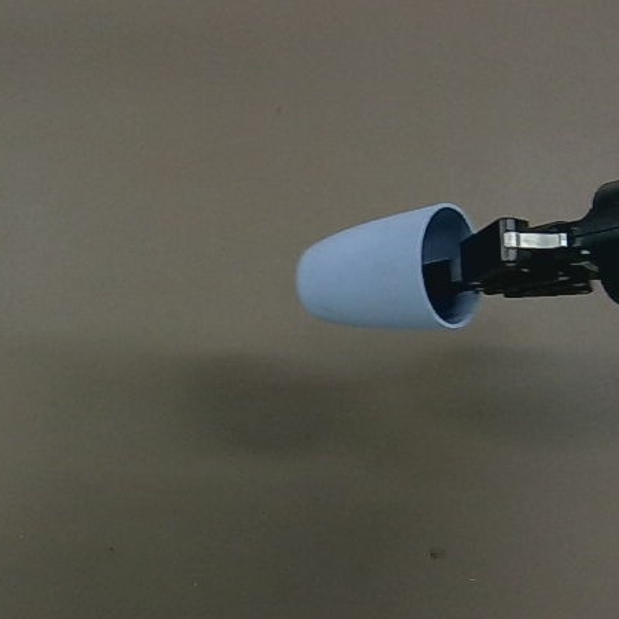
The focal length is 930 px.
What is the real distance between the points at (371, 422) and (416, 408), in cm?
4.3
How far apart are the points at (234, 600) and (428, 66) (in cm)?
52.5
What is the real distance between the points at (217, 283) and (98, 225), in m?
0.123
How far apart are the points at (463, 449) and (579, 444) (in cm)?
10.6
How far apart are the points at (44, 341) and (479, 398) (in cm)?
39.9
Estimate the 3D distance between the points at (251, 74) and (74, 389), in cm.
33.6
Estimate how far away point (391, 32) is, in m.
0.880
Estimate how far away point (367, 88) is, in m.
0.876
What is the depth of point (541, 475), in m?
0.842
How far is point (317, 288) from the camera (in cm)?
59.2
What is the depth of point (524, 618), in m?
0.837
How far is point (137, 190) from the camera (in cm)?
86.7
